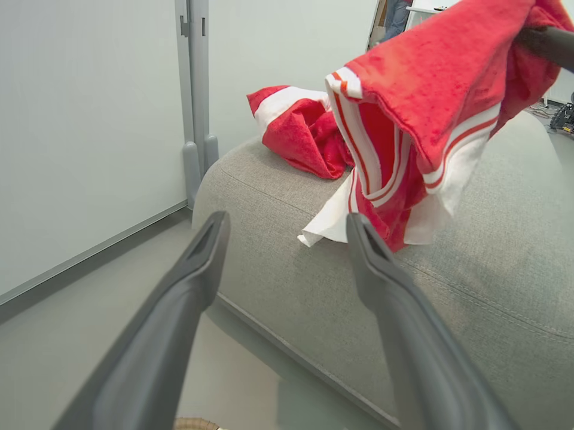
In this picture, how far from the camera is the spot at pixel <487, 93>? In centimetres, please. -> about 16 cm
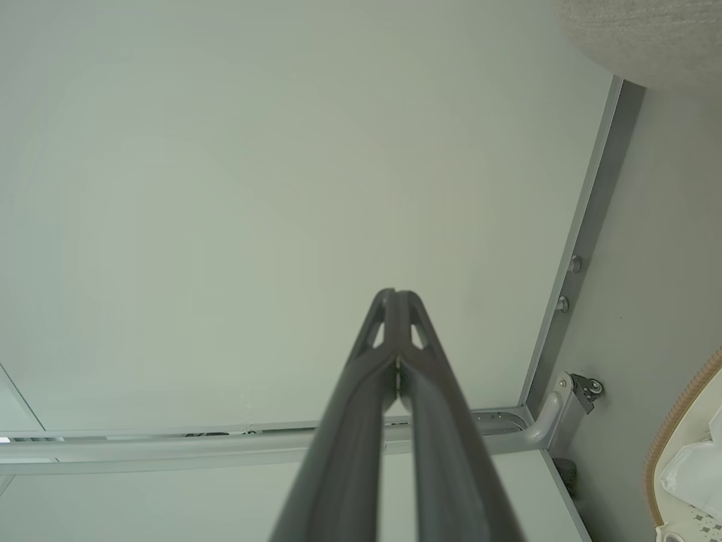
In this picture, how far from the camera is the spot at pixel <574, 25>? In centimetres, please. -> about 27 cm
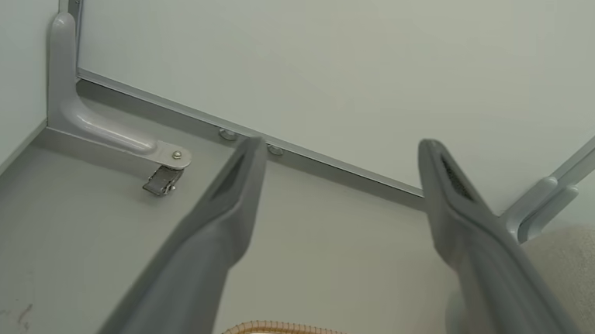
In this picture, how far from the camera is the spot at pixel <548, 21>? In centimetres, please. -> about 54 cm
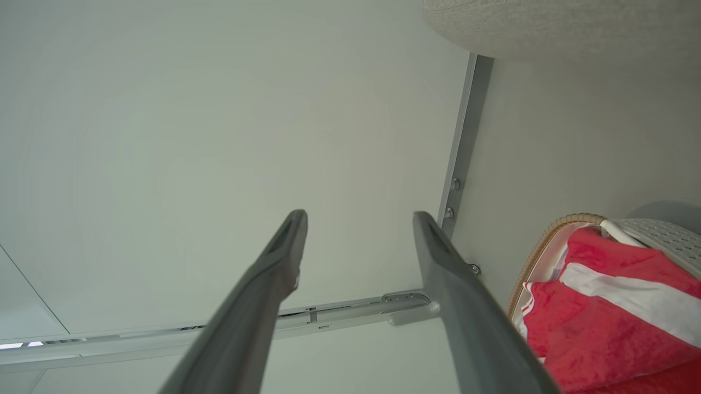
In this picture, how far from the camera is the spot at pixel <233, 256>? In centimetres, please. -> about 74 cm
